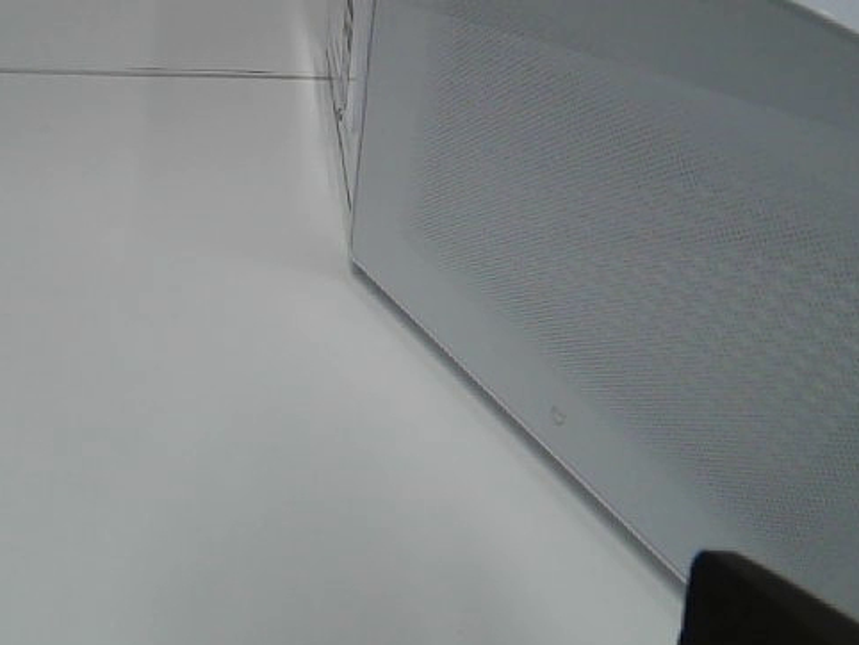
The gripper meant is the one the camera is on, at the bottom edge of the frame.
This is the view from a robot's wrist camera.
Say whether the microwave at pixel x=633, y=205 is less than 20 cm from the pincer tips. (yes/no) No
